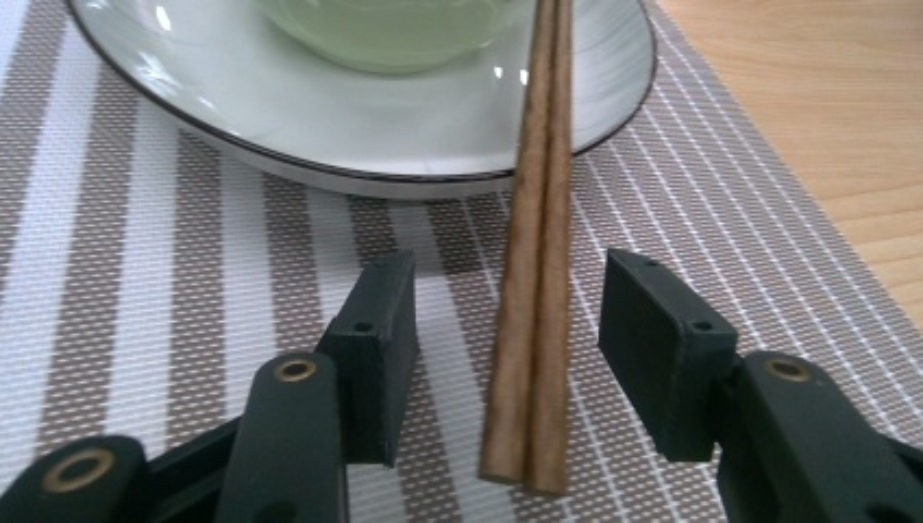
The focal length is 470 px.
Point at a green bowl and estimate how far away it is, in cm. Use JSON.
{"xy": [382, 33], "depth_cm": 13.0}
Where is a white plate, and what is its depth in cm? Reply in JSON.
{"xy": [360, 142], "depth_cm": 14.1}
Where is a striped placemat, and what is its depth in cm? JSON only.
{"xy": [164, 327], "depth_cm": 10.9}
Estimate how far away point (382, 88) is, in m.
0.156
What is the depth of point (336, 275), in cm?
12.5
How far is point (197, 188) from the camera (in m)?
0.131
